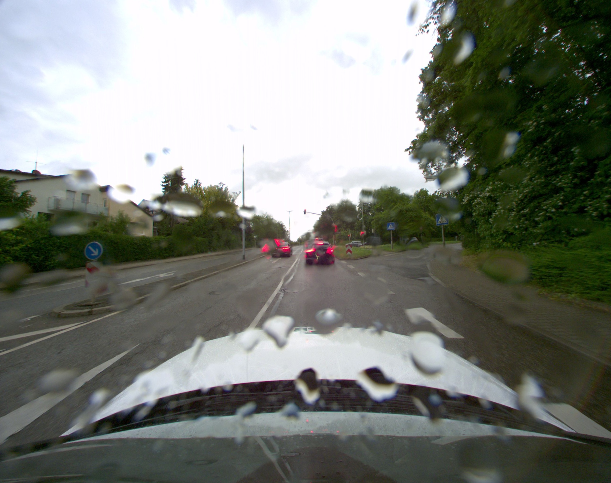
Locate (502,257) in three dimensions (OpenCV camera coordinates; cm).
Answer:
(813, 74, 966)

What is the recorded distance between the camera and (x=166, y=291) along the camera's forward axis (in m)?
7.20

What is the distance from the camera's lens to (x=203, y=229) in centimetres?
3241

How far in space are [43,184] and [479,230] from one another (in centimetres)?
3668

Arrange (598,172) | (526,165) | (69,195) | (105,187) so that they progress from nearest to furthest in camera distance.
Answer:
(598,172) → (526,165) → (69,195) → (105,187)

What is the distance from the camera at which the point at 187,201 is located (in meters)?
35.1

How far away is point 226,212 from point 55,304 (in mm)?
33558

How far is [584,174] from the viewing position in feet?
19.9

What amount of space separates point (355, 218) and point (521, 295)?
195 feet

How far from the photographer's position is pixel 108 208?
2686cm

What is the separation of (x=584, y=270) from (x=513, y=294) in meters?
1.35

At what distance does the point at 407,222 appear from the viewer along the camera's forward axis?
101 ft

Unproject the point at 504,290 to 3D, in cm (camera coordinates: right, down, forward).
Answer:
(529, 134, 620)

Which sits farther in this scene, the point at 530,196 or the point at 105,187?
the point at 105,187

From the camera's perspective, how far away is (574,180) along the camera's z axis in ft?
18.1

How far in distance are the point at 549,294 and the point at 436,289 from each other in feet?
7.93

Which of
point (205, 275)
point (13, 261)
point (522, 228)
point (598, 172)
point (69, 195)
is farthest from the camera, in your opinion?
point (69, 195)

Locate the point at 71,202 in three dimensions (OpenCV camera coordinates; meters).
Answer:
(-24.76, -3.83, 23.73)

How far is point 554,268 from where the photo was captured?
544cm

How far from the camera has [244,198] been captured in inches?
742

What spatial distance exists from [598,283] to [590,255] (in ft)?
1.97

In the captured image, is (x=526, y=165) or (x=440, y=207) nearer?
(x=526, y=165)

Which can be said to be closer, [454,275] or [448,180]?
[454,275]
